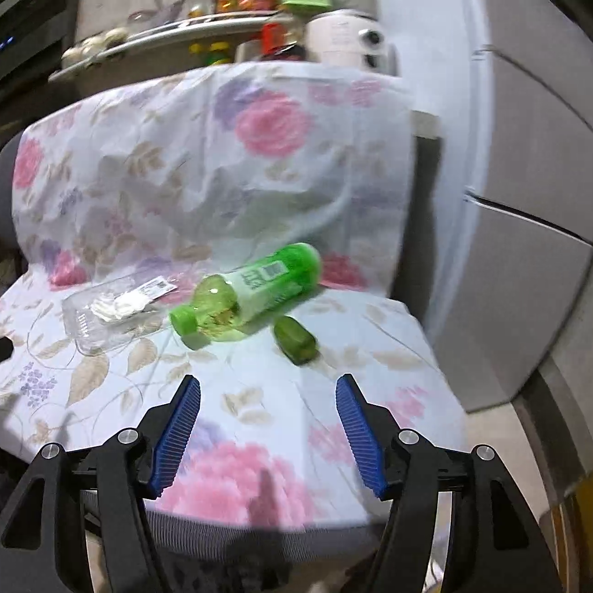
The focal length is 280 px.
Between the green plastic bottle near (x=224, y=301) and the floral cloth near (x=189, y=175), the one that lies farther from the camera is the floral cloth.
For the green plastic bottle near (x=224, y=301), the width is 56mm.
